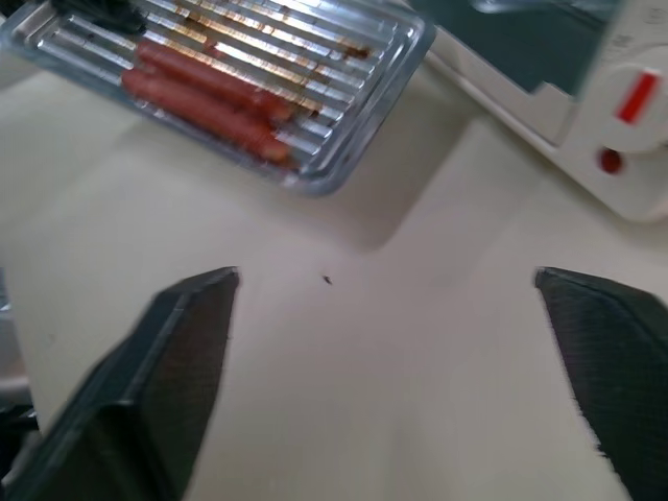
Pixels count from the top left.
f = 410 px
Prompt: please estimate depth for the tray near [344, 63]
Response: 26.6 centimetres

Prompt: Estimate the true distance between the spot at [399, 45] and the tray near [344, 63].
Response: 3.6 centimetres

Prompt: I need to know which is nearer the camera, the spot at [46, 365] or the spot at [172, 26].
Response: the spot at [46, 365]

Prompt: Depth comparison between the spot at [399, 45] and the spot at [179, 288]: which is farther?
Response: the spot at [399, 45]

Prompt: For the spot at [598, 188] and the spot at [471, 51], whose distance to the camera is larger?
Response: the spot at [471, 51]

